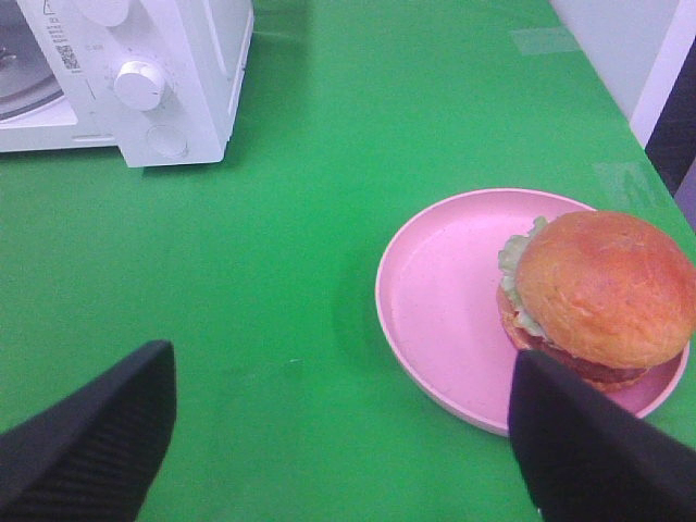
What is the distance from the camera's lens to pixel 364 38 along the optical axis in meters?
0.67

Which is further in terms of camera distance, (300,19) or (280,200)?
(300,19)

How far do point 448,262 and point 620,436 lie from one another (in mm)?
348

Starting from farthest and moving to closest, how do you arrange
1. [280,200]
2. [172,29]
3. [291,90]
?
[291,90] > [280,200] > [172,29]

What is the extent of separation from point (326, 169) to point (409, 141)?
88 mm

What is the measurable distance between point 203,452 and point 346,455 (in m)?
0.09

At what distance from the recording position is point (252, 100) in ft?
1.98

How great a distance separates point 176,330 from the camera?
1.352 ft

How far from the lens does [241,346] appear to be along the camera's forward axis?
0.40 m

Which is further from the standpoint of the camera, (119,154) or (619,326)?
(119,154)

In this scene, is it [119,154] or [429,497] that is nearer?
[429,497]

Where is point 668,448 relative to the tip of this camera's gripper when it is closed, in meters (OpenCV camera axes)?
(0.041, -0.009, -0.037)

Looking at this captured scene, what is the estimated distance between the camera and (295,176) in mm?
516

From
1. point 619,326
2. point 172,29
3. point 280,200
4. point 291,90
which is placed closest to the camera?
point 619,326

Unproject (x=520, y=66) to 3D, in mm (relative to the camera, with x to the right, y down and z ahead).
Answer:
(191, -193, 607)

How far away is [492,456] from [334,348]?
0.12 meters

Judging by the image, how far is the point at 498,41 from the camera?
646mm

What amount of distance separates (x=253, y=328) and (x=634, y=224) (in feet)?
0.87

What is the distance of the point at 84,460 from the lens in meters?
0.08

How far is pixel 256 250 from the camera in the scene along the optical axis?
45.8 cm

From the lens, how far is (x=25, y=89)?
52.9 cm

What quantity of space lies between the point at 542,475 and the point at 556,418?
1.5 cm

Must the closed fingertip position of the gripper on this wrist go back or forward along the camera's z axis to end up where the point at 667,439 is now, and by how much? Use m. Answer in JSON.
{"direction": "back", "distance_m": 0.037}

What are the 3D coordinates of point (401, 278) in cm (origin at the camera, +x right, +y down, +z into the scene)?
(4.1, 2.9, 41.9)

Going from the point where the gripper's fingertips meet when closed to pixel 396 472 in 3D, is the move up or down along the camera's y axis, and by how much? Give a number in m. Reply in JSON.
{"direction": "down", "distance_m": 0.101}

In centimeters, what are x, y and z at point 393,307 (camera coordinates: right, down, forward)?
(3.3, 4.9, 40.4)

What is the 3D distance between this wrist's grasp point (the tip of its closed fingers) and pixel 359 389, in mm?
261
